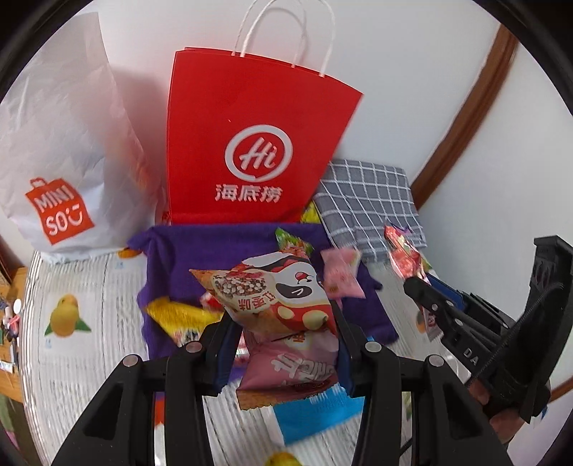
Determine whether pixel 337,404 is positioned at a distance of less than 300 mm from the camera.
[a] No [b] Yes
[b] Yes
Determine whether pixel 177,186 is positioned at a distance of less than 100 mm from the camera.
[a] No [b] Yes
[a] No
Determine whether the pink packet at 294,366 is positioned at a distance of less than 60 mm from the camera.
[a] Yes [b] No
[b] No
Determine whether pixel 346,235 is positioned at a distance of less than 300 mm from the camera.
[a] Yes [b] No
[b] No
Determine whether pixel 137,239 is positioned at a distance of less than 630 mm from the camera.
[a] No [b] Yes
[b] Yes
